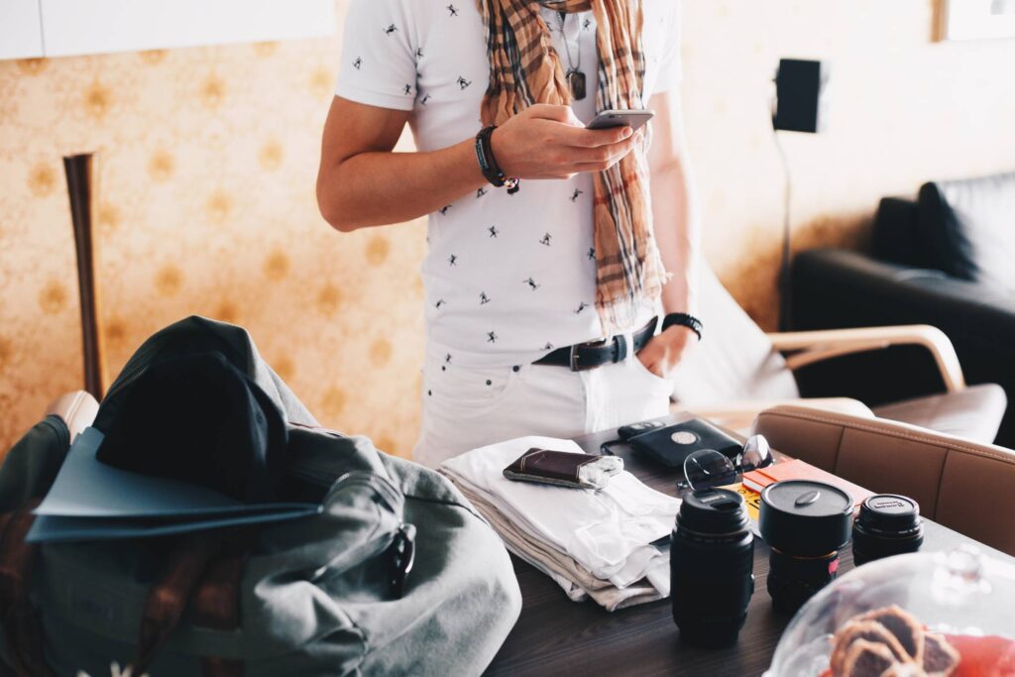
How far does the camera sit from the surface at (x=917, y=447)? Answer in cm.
The depth is 174.2 centimeters.
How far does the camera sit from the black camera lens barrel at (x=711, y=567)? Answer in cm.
The depth is 137.6 centimeters.
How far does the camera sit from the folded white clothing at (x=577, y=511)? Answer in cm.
The depth is 156.8 centimeters.
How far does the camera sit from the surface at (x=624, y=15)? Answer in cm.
The depth is 189.8 centimeters.
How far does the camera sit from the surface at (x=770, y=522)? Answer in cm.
The depth is 141.9 centimeters.
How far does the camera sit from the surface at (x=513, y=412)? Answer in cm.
The depth is 190.9 centimeters.
